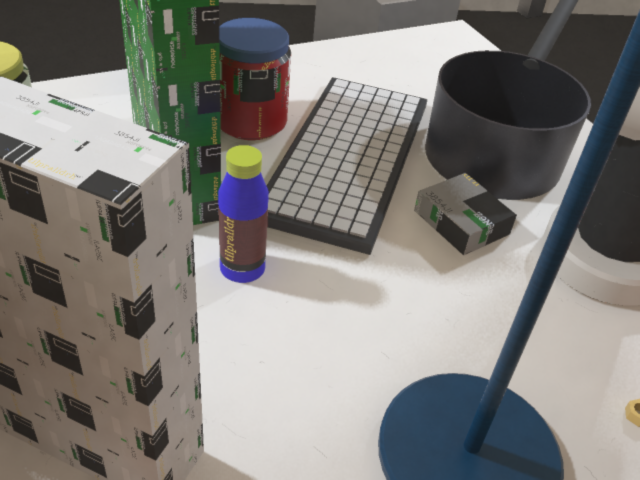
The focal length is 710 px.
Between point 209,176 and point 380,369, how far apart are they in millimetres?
247

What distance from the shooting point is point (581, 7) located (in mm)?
3455

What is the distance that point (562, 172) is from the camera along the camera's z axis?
82.2 centimetres

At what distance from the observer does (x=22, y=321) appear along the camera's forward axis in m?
0.42

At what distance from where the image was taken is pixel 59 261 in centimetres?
35.9

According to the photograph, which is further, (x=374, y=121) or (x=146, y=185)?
(x=374, y=121)

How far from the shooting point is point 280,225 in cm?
72.1

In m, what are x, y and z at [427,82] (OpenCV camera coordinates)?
(0.147, -0.216, 0.977)

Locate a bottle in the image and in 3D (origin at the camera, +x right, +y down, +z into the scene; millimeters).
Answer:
(243, 216), at (-66, -20, 615)

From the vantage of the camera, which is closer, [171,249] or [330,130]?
[171,249]

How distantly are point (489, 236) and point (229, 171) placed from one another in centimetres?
28.8

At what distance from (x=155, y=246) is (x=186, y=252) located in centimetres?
3.7

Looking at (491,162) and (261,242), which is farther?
(491,162)

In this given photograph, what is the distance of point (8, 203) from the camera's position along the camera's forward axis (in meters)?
0.35

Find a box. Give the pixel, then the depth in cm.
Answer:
[464, 213], 72.9 cm

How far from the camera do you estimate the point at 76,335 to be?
0.40 metres

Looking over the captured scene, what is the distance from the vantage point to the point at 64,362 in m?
0.42

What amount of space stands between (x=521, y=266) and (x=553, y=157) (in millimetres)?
135

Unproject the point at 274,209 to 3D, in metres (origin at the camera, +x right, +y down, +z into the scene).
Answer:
(-0.046, -0.031, 0.727)
